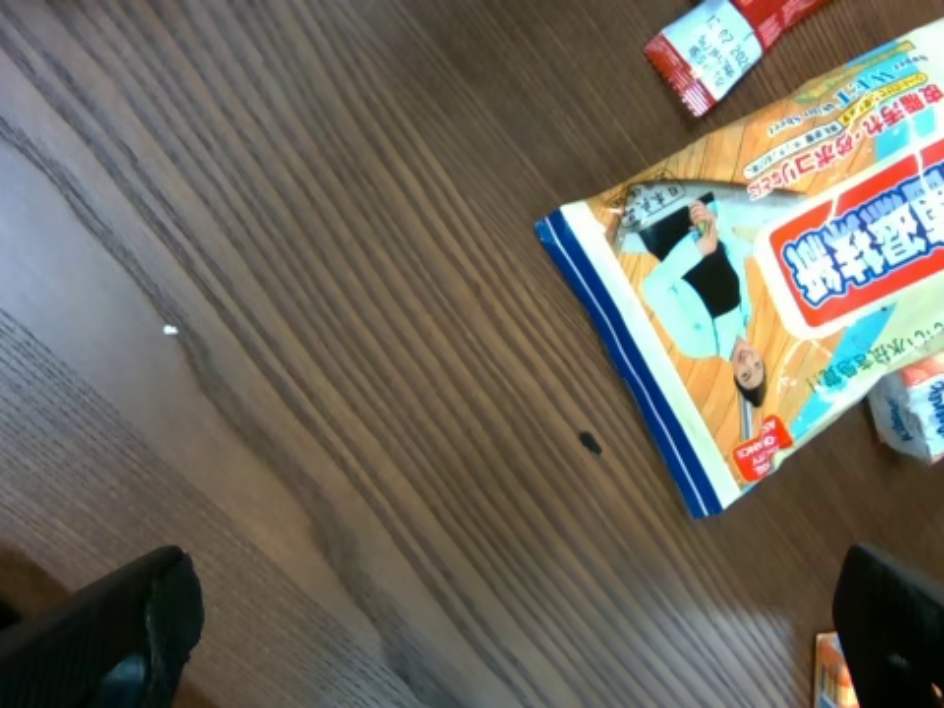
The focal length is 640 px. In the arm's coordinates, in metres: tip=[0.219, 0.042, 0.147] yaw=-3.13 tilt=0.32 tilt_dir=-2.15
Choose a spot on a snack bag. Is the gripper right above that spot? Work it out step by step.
Snack bag: at (913, 207)
Going straight down, the gripper lands at: (440, 364)
Error right in the image ≈ 0.170 m
Error up in the image ≈ 0.062 m
Image right, in the arm's axes = (cos(yaw), sin(yaw)) = (cos(-3.13), sin(-3.13)) = (-1.000, -0.012)
Image up, in the arm's axes = (-sin(yaw), cos(yaw)) = (0.012, -1.000)
Move = error right × image right + error up × image up = 0.170 × (-1.000, -0.012) + 0.062 × (0.012, -1.000) = (-0.169, -0.064) m
Goal = tip + move = (0.219, 0.042) + (-0.169, -0.064) = (0.050, -0.022) m
Distance to move = √((-0.169)² + (-0.064)²) = 0.181 m
Lined up (within 0.02 m)? 0.181 ≥ 0.02, so no
